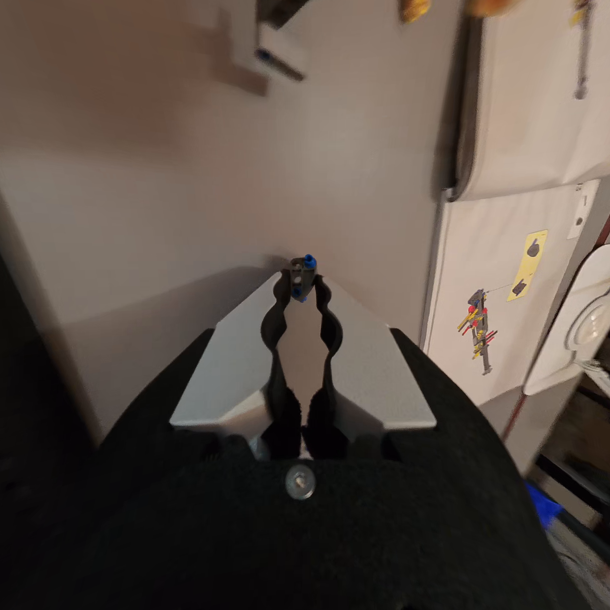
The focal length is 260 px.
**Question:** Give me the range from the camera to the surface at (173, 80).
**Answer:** 10.9 cm

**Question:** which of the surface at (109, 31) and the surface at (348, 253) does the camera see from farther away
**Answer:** the surface at (348, 253)

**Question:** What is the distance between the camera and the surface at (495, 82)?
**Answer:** 15.2 cm

